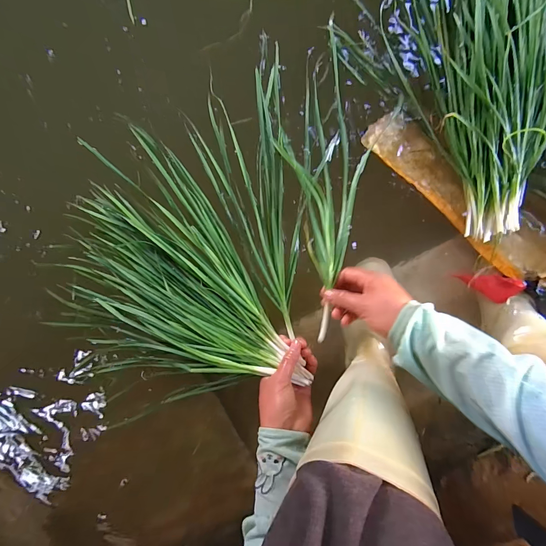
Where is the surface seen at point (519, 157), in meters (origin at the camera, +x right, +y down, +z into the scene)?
(0.302, -0.142, 0.380)

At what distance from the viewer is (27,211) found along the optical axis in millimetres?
540

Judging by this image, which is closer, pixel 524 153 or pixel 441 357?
pixel 441 357

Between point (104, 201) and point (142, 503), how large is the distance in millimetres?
575

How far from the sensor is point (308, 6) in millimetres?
416

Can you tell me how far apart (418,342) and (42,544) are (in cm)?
89.6

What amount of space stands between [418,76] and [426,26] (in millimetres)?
59

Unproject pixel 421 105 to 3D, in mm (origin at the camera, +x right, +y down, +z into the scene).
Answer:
(198, -223, 413)

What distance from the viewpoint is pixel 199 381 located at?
50.2 cm

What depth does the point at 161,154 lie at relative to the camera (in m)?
0.462

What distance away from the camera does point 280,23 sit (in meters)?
0.422

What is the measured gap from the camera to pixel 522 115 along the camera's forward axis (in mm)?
372

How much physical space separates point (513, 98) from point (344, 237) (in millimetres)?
251

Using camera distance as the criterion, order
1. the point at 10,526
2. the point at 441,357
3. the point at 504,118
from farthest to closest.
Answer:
the point at 10,526 > the point at 504,118 > the point at 441,357

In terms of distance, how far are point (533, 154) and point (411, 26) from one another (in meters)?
0.224

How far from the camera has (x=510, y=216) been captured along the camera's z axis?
402 millimetres

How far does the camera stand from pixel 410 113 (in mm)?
418

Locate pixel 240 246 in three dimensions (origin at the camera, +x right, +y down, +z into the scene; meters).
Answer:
(-0.050, -0.041, 0.476)

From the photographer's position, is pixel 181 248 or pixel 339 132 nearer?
pixel 339 132

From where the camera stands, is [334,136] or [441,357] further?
[334,136]

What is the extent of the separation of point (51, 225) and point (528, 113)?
759mm

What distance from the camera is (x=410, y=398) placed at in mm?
509

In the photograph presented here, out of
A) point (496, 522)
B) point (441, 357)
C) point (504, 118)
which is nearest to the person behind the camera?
point (441, 357)
